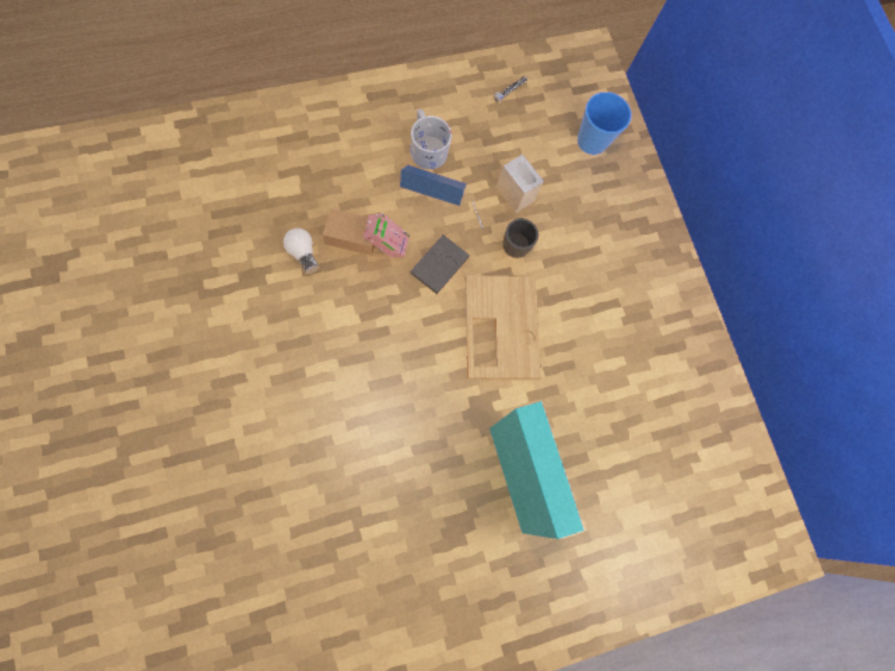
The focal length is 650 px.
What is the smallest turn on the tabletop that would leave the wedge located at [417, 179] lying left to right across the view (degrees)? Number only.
17

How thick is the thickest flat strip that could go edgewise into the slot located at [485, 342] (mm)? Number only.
40

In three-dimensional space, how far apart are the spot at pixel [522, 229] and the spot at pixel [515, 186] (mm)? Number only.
77

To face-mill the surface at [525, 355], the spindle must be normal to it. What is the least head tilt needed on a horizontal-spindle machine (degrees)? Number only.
90

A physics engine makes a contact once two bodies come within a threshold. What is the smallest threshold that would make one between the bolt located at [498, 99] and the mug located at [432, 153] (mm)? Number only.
134

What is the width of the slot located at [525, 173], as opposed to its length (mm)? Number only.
21

